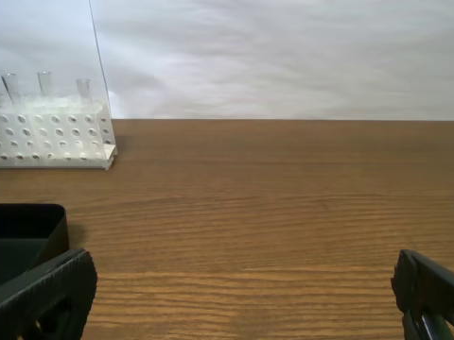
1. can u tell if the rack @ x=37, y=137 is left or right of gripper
Left.
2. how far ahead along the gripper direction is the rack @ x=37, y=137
About 30.0cm.
